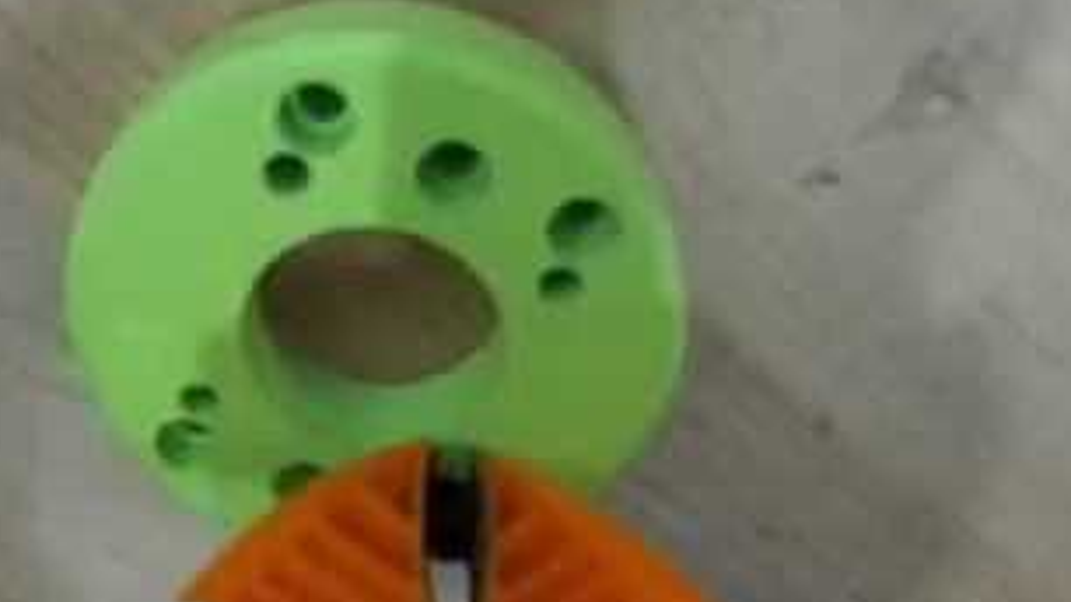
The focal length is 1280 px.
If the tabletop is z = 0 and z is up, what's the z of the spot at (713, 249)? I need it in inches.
0.0

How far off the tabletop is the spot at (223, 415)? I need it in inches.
0.8

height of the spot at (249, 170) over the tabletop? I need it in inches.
0.8

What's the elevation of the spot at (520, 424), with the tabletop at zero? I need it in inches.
1.2

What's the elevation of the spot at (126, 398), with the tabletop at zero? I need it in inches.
0.8

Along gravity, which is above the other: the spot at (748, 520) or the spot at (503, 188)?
spot at (503, 188)

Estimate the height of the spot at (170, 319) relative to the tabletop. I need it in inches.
0.8

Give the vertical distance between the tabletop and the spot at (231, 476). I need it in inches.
0.8

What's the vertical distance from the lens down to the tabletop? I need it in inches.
7.0

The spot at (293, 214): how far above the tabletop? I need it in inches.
0.8

